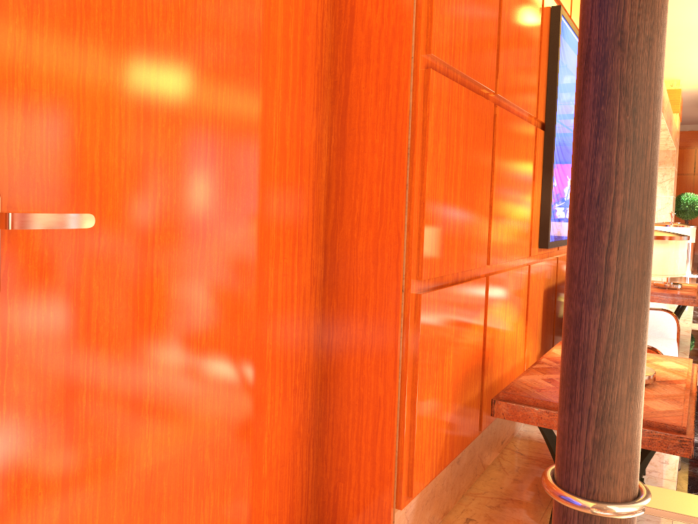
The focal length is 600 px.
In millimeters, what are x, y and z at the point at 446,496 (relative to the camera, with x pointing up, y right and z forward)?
(-1138, 431, 2661)

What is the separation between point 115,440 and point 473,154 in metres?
1.76

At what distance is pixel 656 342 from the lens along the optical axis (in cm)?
460

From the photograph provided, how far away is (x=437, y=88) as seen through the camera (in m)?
2.18

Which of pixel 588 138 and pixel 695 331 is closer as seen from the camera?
pixel 588 138

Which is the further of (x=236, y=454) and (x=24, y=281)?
(x=236, y=454)

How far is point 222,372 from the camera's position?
1827 millimetres

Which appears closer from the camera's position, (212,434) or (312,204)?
(212,434)

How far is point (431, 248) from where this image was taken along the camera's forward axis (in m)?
2.22

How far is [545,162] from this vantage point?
365 centimetres

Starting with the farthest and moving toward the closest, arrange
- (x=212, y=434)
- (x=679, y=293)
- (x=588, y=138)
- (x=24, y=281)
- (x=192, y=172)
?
(x=679, y=293) > (x=212, y=434) > (x=192, y=172) > (x=24, y=281) > (x=588, y=138)

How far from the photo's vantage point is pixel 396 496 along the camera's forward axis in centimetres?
219

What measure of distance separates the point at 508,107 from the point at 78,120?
87.8 inches

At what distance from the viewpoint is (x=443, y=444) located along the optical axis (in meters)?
2.45

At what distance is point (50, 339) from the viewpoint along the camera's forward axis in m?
1.33

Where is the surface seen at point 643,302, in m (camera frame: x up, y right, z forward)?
(-0.02, 0.11, 0.22)

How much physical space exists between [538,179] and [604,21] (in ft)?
11.7

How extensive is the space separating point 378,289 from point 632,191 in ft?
6.45

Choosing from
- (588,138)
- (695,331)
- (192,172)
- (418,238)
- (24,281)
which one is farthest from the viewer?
(695,331)

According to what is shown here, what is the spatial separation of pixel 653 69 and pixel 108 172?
1.40m

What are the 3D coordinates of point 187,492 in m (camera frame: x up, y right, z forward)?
(-0.73, -0.46, 1.73)

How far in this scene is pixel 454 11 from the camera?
228 centimetres

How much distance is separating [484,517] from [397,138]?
5.65 feet
